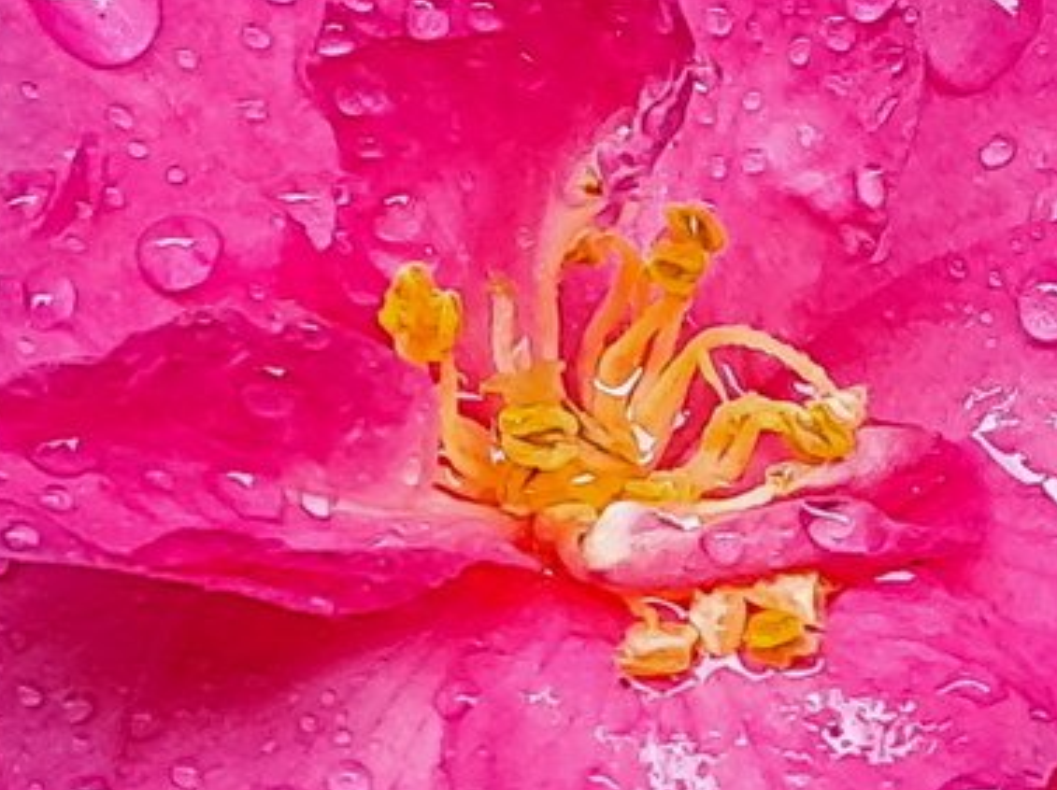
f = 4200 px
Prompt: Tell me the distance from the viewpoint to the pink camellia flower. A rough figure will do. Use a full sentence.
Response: The distance between the camera and the pink camellia flower comes out to 0.18 meters.

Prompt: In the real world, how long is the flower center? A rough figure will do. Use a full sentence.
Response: The actual length of the flower center is close to 0.02 meters.

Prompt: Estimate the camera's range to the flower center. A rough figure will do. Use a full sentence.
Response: In camera coordinates, the flower center has a depth of 0.18 meters.

